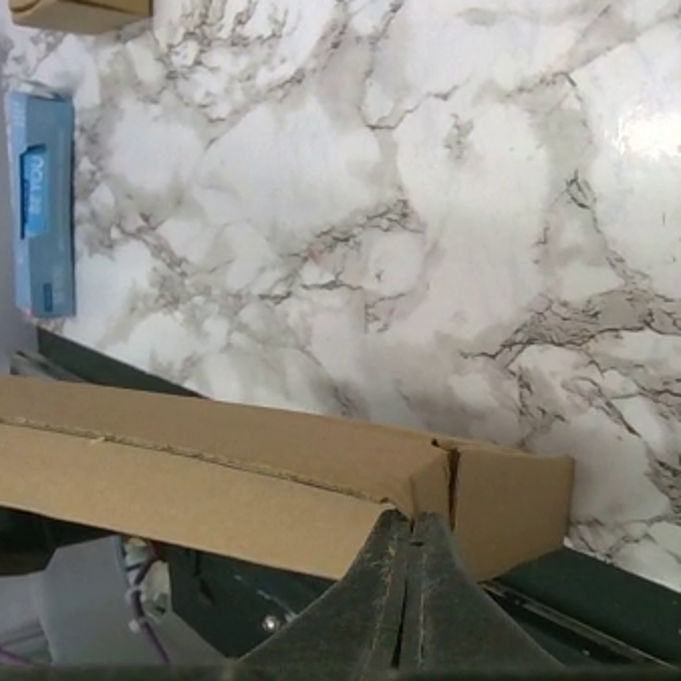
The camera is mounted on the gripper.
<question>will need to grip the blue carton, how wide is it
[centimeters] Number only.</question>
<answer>4</answer>
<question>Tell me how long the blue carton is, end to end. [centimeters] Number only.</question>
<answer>16</answer>
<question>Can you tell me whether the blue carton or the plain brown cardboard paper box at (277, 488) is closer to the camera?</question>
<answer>plain brown cardboard paper box</answer>
